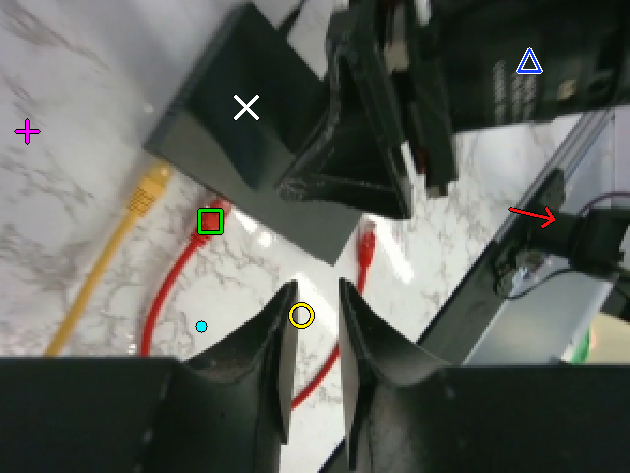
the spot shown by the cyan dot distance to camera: 27 cm
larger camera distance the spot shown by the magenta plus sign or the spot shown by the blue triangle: The spot shown by the magenta plus sign
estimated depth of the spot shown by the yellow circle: 33 cm
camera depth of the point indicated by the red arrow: 52 cm
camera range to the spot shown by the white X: 23 cm
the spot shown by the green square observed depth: 24 cm
